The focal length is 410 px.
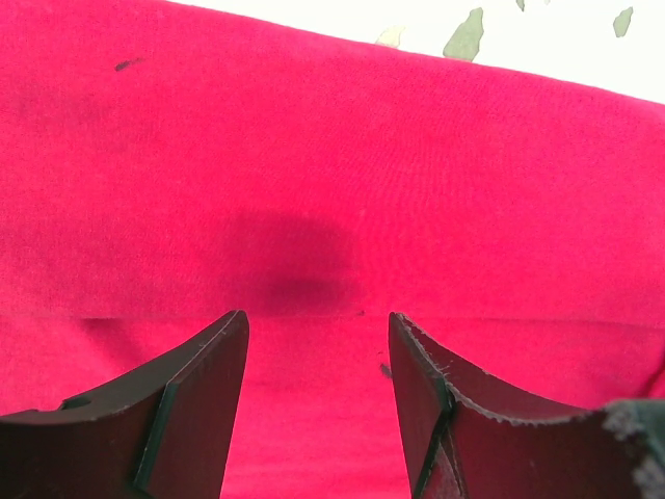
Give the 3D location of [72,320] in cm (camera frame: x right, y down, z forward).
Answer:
(-11.2, 2.8, 16.8)

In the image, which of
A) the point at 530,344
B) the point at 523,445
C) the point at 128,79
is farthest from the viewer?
the point at 530,344

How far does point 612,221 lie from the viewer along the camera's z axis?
0.196m

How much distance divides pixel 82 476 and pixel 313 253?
5.06 inches

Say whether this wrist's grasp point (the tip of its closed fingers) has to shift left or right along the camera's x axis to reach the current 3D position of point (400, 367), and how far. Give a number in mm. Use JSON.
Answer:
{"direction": "right", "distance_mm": 26}

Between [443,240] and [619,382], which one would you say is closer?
[443,240]

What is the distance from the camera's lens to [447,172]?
0.576 ft

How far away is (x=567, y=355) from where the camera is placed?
8.63 inches

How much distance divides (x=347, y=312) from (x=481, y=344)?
0.074 meters

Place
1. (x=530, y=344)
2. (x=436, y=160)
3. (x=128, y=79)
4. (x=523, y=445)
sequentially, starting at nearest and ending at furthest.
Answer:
(x=523, y=445), (x=128, y=79), (x=436, y=160), (x=530, y=344)

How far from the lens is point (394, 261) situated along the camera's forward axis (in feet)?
0.605

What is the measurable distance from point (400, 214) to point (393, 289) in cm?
3.5

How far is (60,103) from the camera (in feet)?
0.473

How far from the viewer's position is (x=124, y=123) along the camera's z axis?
0.491 ft

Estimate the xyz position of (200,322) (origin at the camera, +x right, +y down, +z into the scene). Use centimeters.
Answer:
(-6.2, 3.1, 17.9)

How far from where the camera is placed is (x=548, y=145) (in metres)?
0.179

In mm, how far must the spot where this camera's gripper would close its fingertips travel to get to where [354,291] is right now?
41

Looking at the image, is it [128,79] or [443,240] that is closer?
[128,79]

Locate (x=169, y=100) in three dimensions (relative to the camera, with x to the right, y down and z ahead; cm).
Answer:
(-6.3, -5.7, 15.0)

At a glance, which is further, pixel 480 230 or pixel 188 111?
pixel 480 230

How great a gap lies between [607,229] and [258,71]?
0.583ft

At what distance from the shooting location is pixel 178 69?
147mm

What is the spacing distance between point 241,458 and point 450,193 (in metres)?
0.166

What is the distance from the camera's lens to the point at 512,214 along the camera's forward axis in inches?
7.35

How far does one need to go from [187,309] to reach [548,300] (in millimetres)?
174

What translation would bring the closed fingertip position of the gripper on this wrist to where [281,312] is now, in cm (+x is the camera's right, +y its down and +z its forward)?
(-1.8, 0.2, 3.5)

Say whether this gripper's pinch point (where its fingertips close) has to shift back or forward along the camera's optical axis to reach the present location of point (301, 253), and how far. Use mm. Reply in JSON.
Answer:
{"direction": "forward", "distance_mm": 28}
